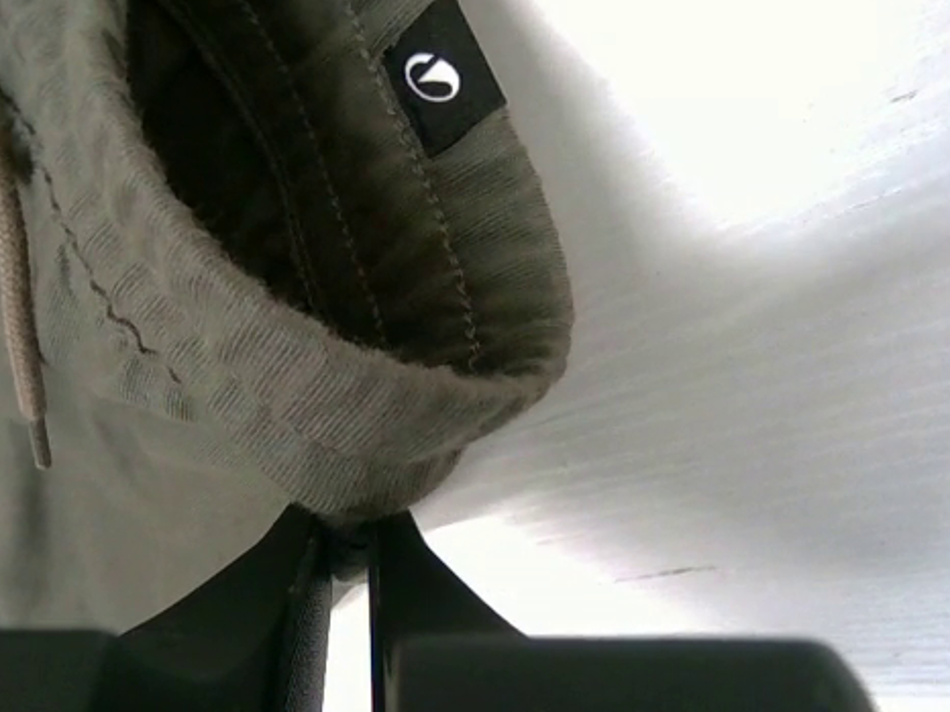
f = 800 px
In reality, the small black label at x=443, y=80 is 14 millimeters wide.
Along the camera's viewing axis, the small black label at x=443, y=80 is 119 millimeters out.
